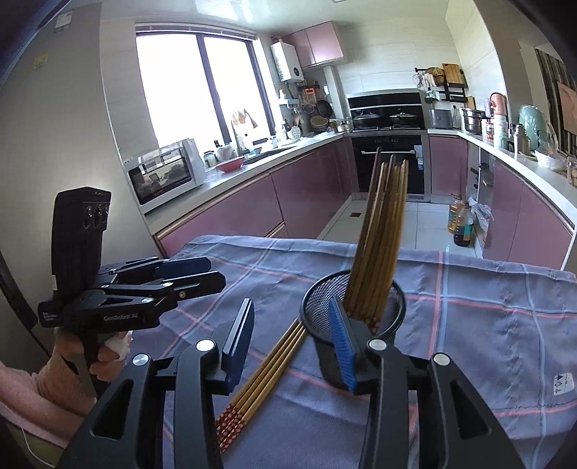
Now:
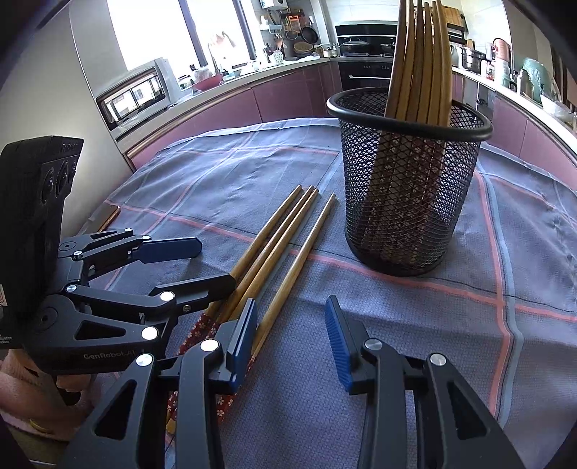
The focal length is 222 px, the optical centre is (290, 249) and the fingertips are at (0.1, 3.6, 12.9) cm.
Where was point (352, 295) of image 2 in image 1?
[315, 399]
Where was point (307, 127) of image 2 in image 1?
[308, 253]
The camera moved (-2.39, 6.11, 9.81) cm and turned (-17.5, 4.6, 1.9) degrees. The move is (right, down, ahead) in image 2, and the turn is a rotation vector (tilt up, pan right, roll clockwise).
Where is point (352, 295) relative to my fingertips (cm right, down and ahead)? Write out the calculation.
Match in image 1: (315, 399)
Lens distortion: too large to triangulate
Depth ≈ 12.6 cm
Right of the camera ≈ 3.7 cm
Down from the camera ≈ 2.7 cm
From the fingertips = (right, down, depth) - fingertips = (3.7, 2.7, 12.6) - (0.1, 3.6, 12.9) = (3.6, -0.9, -0.3) cm
If I closed now, would that point be between the fingertips? maybe
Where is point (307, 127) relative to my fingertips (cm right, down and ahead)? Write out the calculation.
Match in image 1: (308, 253)
Lens distortion: too large to triangulate
Depth ≈ 28.3 cm
Right of the camera ≈ 2.4 cm
Down from the camera ≈ -17.5 cm
From the fingertips = (right, down, depth) - fingertips = (2.4, -17.5, 28.3) - (0.1, 3.6, 12.9) = (2.3, -21.1, 15.4) cm
If I closed now, would that point be between the fingertips? no
